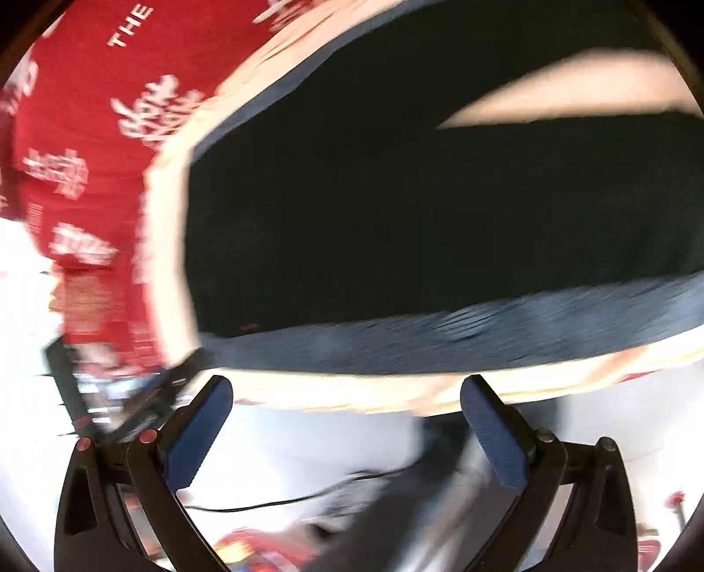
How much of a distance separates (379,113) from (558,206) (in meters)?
0.156

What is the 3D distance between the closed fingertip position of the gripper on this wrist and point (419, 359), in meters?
0.101

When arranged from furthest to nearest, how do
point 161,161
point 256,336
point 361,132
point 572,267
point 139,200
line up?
point 139,200
point 161,161
point 256,336
point 361,132
point 572,267

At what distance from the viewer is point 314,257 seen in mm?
231

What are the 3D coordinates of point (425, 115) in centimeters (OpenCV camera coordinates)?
(5.9, -14.1, 16.4)

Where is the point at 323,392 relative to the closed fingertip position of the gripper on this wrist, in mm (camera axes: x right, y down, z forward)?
(-28, 64, 153)

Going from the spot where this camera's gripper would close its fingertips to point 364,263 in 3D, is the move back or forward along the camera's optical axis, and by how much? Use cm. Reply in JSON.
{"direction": "forward", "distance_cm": 7.7}

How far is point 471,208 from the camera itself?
15.7 centimetres

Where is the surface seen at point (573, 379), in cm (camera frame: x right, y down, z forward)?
(18.7, 6.6, 15.7)

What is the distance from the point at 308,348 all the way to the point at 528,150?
0.836 ft

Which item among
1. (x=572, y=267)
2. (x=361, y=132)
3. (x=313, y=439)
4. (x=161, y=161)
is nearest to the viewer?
(x=572, y=267)

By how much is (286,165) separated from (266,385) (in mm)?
266

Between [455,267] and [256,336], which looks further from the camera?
[256,336]

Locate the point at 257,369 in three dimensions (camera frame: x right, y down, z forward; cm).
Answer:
(-11.2, 8.6, 31.4)

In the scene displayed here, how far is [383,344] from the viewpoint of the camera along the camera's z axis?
0.222 metres

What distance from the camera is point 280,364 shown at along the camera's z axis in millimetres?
291

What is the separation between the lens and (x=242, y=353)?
12.38 inches

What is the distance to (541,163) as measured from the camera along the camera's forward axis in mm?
124

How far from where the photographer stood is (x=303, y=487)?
103.2 centimetres

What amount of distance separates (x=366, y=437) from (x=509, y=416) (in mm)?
925

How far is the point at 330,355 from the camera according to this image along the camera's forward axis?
25.4 cm

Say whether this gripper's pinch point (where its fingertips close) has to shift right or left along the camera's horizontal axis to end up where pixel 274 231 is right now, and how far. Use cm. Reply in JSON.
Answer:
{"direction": "left", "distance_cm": 7.3}

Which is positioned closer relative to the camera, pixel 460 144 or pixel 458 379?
pixel 460 144

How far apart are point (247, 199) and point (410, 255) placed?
7.83 inches

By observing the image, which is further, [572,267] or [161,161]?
[161,161]

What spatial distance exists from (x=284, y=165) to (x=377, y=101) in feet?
0.372

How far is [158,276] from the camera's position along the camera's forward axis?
444 millimetres
